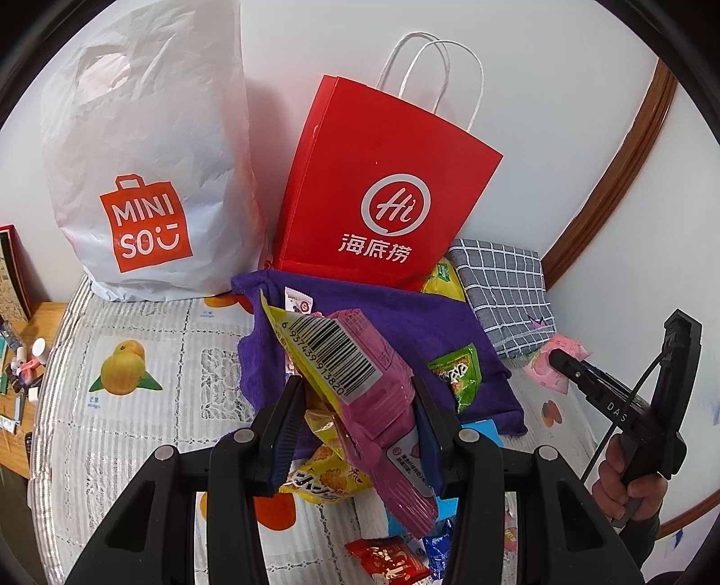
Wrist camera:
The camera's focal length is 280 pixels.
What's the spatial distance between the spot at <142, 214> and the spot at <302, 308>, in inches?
8.1 inches
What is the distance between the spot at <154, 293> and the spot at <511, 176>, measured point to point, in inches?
23.5 inches
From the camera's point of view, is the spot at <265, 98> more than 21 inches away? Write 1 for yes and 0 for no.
0
